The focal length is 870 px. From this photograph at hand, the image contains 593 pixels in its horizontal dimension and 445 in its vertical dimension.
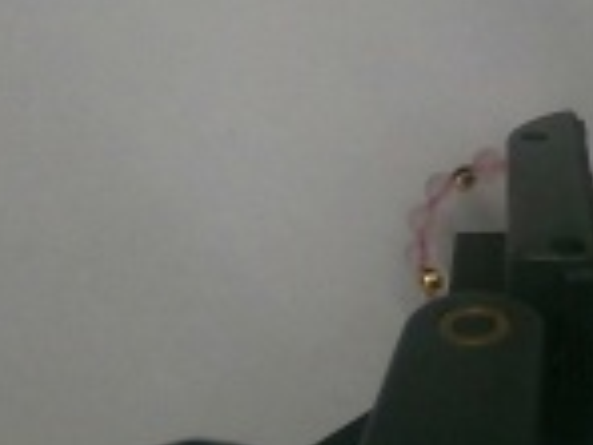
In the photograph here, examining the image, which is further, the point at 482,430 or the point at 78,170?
the point at 78,170

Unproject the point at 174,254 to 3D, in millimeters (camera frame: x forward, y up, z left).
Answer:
(130, -4, 16)

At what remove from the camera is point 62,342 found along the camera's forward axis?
133 millimetres

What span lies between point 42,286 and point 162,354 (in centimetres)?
2.0

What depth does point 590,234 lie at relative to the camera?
0.245ft

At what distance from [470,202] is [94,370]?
0.056 m

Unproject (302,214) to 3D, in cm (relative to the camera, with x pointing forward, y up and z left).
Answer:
(12.6, 0.1, -0.1)

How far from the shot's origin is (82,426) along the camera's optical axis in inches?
5.14

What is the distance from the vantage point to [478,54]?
0.122 m

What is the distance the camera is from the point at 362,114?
12.5 cm

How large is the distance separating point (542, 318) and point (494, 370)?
0.010m

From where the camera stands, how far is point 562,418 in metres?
0.074

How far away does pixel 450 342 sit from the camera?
0.227ft

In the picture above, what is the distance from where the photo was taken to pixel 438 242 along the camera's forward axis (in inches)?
4.76

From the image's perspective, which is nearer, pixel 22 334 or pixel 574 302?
pixel 574 302

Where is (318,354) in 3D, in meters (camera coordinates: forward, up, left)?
(0.124, -0.018, -0.004)

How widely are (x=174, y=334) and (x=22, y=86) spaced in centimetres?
4.3

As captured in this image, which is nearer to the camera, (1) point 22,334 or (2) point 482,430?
(2) point 482,430

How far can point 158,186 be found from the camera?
0.431ft
